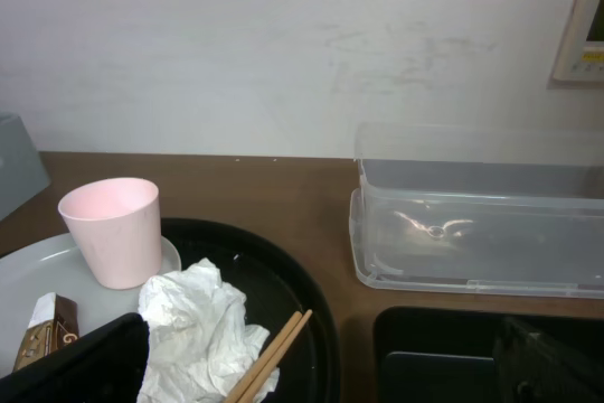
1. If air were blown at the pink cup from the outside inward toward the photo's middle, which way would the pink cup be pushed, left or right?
right
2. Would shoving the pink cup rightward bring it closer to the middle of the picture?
yes
